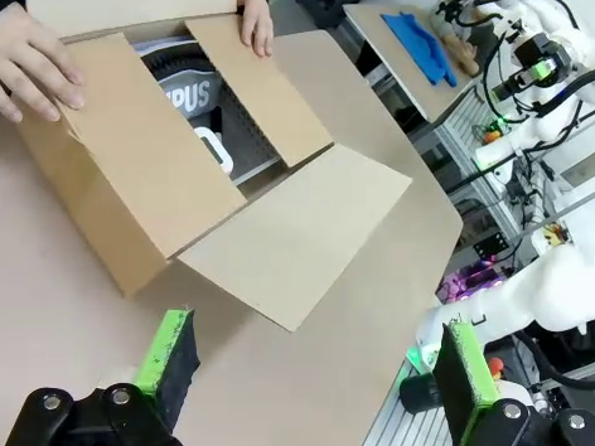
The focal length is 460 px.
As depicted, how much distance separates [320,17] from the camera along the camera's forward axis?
3000 mm

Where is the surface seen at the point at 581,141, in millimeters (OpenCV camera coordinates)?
(1935, -541, 2660)

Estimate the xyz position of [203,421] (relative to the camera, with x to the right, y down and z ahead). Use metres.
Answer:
(-0.098, 0.209, 0.443)

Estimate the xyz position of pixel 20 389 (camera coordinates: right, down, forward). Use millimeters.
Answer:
(-245, 150, 336)

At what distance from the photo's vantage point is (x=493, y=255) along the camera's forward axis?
1943 millimetres

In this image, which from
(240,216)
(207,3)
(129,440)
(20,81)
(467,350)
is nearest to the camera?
(129,440)

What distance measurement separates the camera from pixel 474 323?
889mm

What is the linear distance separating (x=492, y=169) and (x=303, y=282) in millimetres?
1498

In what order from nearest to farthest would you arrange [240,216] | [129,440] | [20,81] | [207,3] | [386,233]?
[129,440] < [20,81] < [240,216] < [207,3] < [386,233]

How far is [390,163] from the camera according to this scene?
0.956 m

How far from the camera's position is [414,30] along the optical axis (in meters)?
1.975

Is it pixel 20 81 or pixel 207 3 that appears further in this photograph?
pixel 207 3

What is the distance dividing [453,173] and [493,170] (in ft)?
1.386

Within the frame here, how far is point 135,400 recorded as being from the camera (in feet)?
0.309

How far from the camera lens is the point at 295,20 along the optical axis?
2.873m

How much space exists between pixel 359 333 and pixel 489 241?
1431 mm

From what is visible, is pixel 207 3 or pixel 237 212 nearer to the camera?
pixel 237 212

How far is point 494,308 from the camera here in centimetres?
86.4

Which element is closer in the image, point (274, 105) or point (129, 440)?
point (129, 440)

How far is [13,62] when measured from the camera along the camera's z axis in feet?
1.125

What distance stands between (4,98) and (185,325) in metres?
0.350

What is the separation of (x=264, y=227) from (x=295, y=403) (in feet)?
0.757

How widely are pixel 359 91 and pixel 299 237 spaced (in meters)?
0.660
